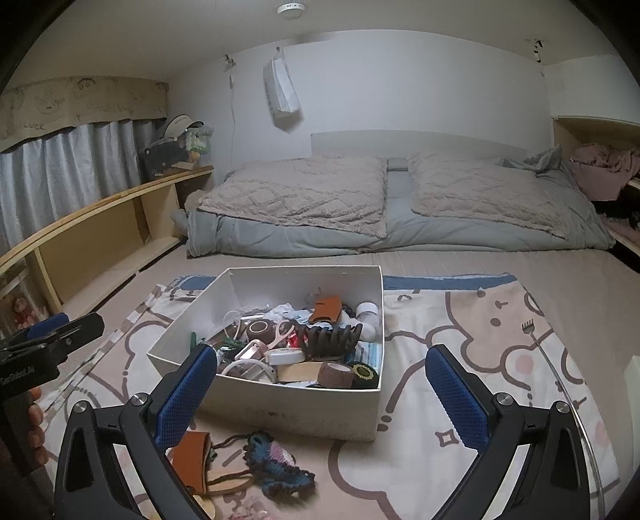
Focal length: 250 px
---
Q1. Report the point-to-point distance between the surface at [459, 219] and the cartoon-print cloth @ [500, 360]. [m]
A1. roughly 0.549 m

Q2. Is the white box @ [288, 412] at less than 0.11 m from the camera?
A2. no

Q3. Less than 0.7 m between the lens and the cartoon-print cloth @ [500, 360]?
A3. yes

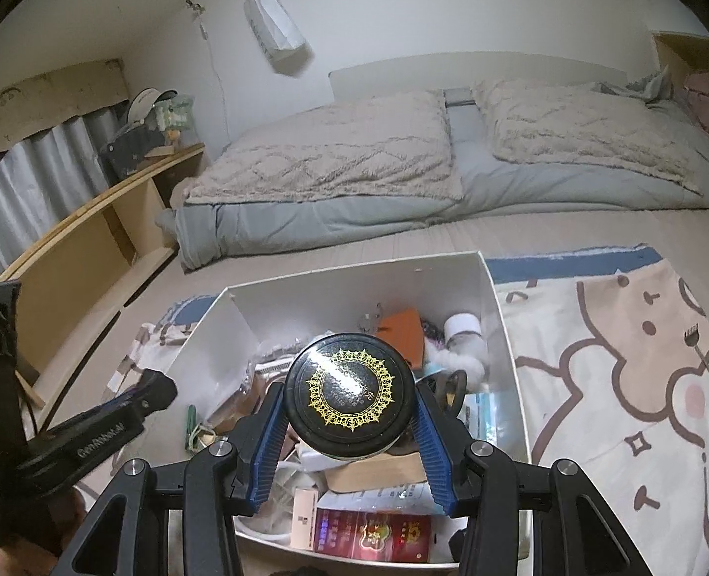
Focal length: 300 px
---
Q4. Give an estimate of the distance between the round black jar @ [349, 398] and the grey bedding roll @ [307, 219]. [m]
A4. roughly 0.598 m

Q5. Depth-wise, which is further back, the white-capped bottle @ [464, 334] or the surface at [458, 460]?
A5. the white-capped bottle @ [464, 334]

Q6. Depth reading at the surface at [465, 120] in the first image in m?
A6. roughly 0.862 m

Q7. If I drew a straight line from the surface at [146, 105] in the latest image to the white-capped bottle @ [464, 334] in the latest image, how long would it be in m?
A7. roughly 1.147 m

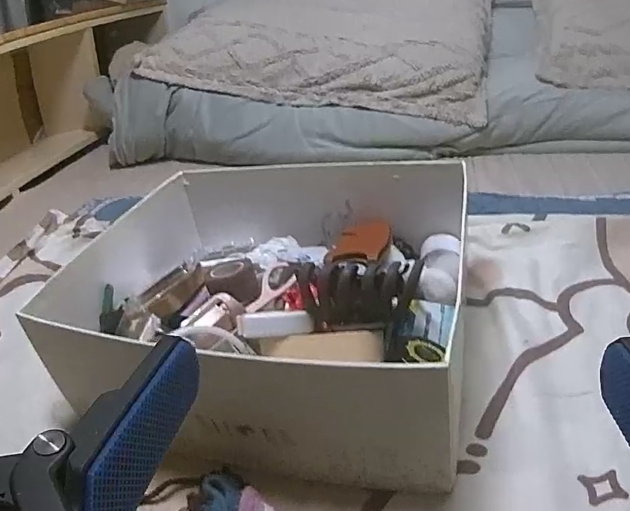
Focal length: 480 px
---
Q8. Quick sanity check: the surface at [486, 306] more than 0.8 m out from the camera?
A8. no

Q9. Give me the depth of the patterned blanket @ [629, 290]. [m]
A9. roughly 0.366 m

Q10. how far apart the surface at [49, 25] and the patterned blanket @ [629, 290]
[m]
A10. roughly 1.083 m

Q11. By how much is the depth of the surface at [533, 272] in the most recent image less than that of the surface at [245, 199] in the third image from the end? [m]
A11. 0.403 m

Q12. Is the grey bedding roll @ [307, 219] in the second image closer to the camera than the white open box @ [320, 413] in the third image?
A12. no

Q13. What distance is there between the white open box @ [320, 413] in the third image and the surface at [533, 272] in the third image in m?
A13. roughly 0.273 m

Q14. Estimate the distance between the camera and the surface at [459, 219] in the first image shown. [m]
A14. roughly 0.721 m

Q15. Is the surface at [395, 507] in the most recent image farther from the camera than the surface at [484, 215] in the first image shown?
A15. no

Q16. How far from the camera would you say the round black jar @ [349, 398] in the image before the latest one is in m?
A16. roughly 0.098 m

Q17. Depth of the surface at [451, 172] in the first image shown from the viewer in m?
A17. roughly 0.772 m

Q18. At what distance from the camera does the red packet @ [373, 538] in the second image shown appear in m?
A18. roughly 0.162 m

